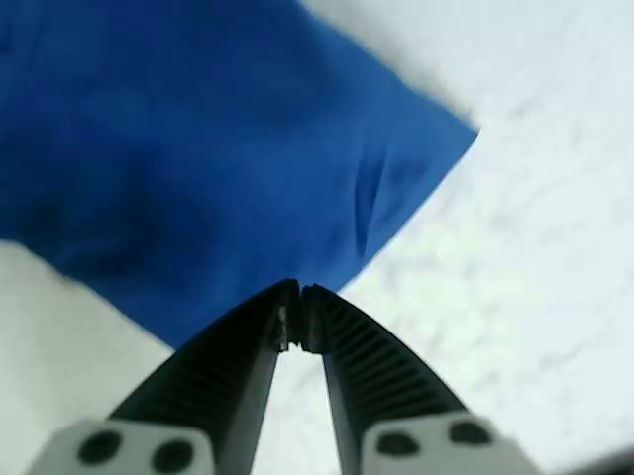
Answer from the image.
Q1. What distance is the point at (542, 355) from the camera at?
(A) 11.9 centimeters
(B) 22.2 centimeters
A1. (B) 22.2 centimeters

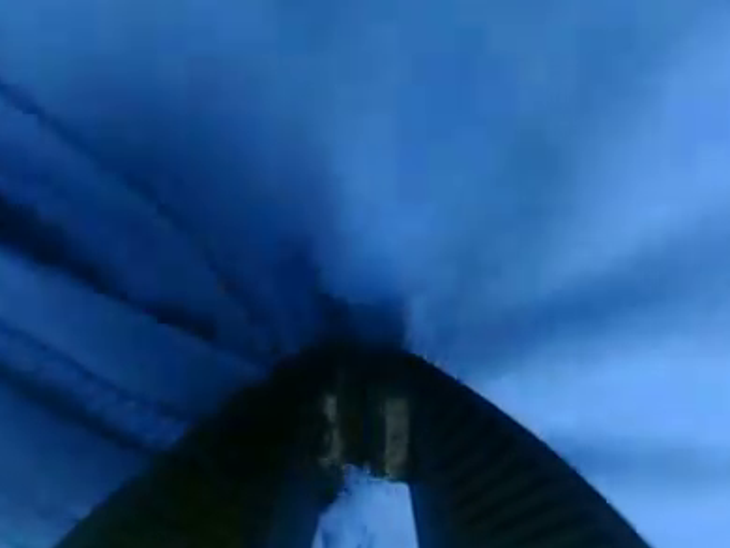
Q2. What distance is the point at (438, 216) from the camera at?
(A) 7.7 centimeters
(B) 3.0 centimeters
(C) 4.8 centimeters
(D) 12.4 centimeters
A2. (D) 12.4 centimeters

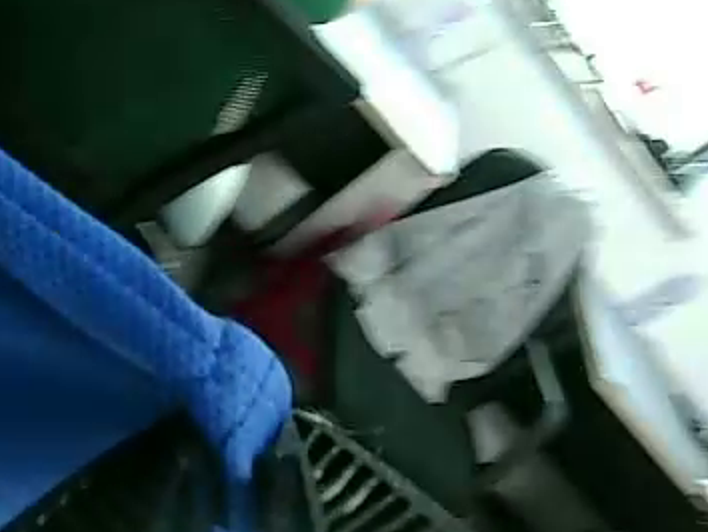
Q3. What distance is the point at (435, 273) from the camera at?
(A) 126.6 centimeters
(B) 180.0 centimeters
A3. (B) 180.0 centimeters

